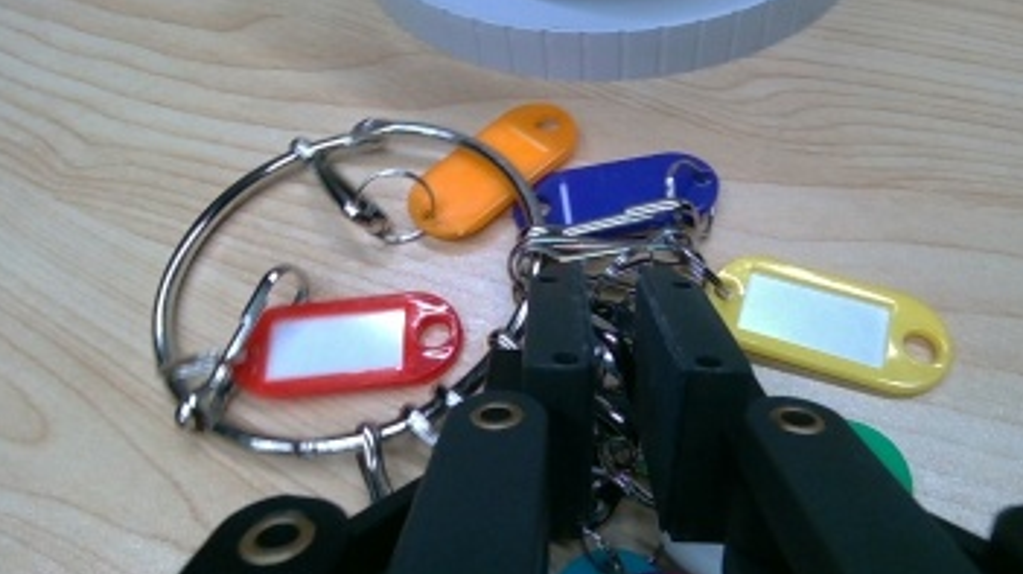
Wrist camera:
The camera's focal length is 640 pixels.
<question>Figure out whether the yellow tag at x=829, y=324 or the orange tag at x=531, y=132 is nearer the camera.</question>
<answer>yellow tag</answer>
<question>How long is the red tag at x=354, y=345 in reality? Give it in m. Number only.</question>
<answer>0.045</answer>
<question>What distance separates the red tag at x=354, y=345 from the camera? Give it in m. Number only.</question>
<answer>0.132</answer>
